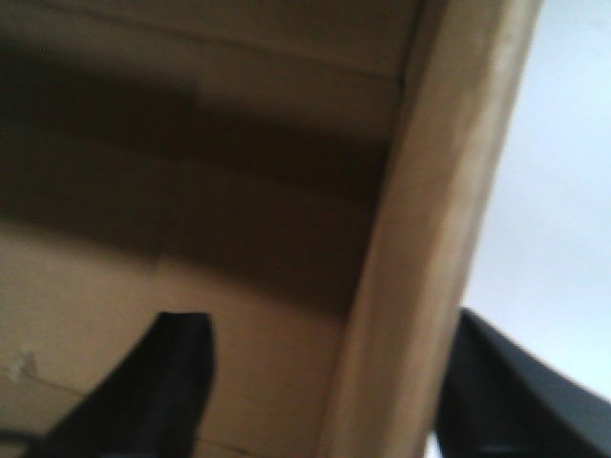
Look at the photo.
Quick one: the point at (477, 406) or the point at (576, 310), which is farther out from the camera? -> The point at (576, 310) is deeper.
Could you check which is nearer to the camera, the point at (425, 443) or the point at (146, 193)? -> The point at (425, 443) sits closer.
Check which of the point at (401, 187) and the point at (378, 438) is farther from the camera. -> The point at (401, 187) is the more distant one.
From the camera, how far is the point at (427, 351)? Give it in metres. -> Close to 0.065 m.
